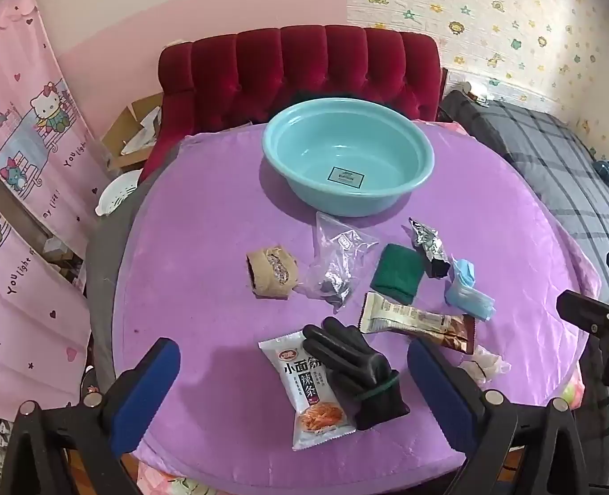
The depth at the snack packet at pixel 312,392 is twenty-eight centimetres.
Point 348,483 sits twenty-two centimetres from the camera.
Point 313,223 lies at roughly forty-two centimetres from the camera.
Point 101,103 lies at a distance from the snack packet at pixel 312,392 of about one hundred fifty-nine centimetres.
From the lens, point 189,301 is about thirty-five centimetres away.
Of point 482,261 and point 279,450, nearest the camera position is point 279,450.
Measured from the camera, point 101,103 is one hundred centimetres away.
The camera is separated from point 352,425 by twenty-six centimetres.
